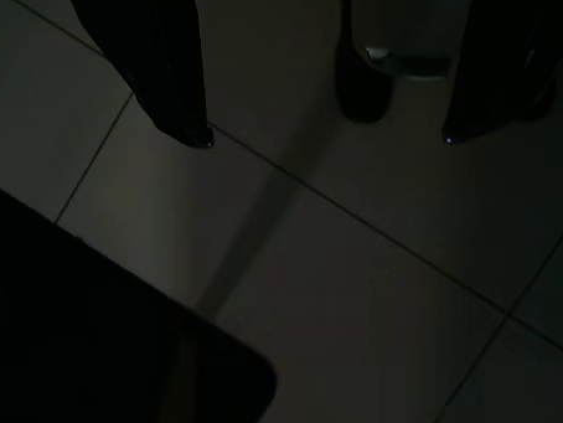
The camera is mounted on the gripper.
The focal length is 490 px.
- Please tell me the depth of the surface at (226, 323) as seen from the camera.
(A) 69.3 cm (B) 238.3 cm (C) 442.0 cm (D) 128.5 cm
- A
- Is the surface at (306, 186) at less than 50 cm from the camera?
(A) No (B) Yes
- A
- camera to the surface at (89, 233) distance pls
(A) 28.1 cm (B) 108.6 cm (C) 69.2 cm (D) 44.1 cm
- C
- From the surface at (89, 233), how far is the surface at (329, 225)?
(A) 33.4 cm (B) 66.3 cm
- A
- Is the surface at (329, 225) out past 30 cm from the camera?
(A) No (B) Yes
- B
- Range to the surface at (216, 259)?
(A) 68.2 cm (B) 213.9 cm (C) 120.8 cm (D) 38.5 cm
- A
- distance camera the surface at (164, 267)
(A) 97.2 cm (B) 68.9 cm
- B
